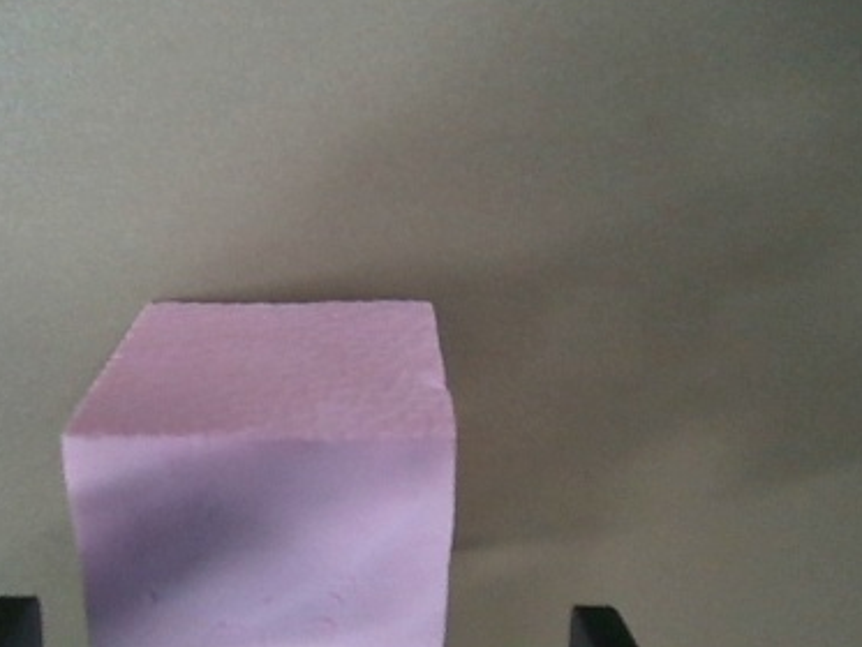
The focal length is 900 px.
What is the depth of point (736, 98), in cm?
17.1
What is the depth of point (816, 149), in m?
0.174
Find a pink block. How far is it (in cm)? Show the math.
Location: (259, 447)
Edge pixels: (77, 530), (451, 530)
Apparent span = 451 − 77 = 374 px
Physical span ≈ 5.6 cm
Depth = focal length × physical span ÷ apparent span = 900 × 5.6 ÷ 374 = 13.5 cm
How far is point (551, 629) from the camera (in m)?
0.212
